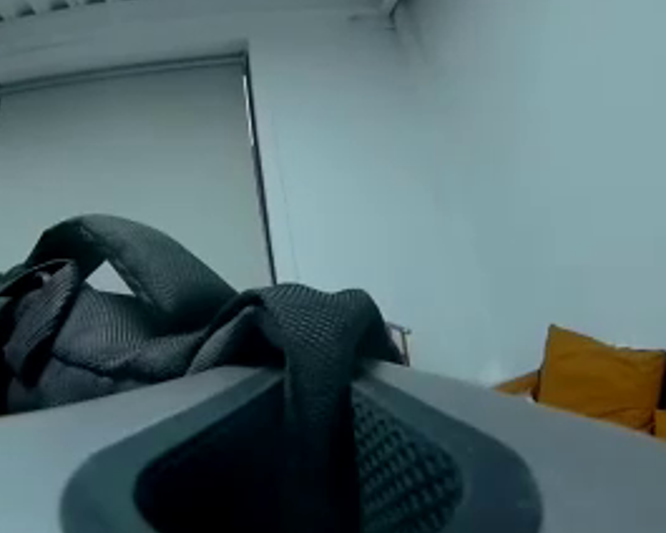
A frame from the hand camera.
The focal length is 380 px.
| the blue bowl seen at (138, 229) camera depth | Blue bowl not found |
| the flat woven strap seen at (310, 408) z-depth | 0.1 meters |
